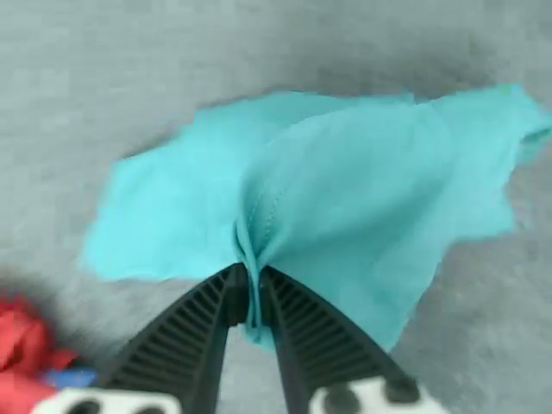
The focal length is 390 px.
Range to point (25, 90)? No need to be exact. Answer in a sentence.
Answer:
The depth is 0.31 m.
Range to point (407, 329)? No need to be exact. Answer in a sentence.
Answer:
The depth is 0.27 m.
Range to point (268, 385)? No need to be exact. Answer in a sentence.
Answer:
The depth is 0.28 m.
Range to point (478, 77)? No need to be exact. Answer in a sentence.
Answer:
The depth is 0.26 m.
Range to point (215, 284)? No need to be exact. Answer in a sentence.
Answer:
The depth is 0.12 m.
